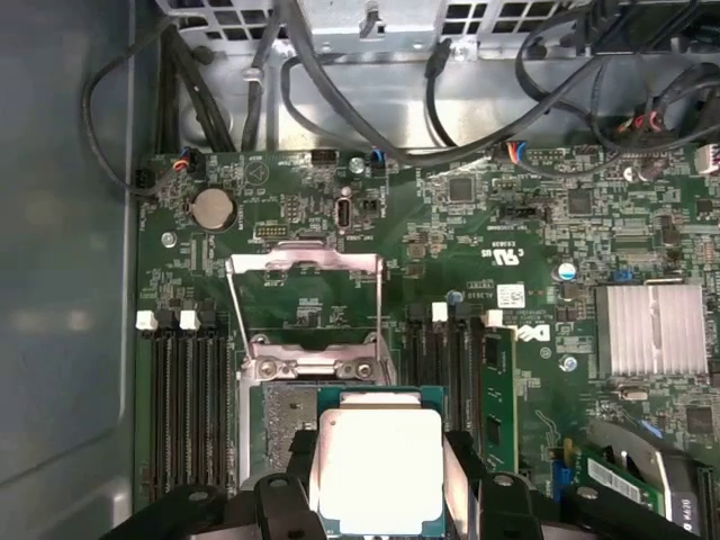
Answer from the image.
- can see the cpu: Yes
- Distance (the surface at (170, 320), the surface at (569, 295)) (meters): 0.19
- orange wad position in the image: Not visible
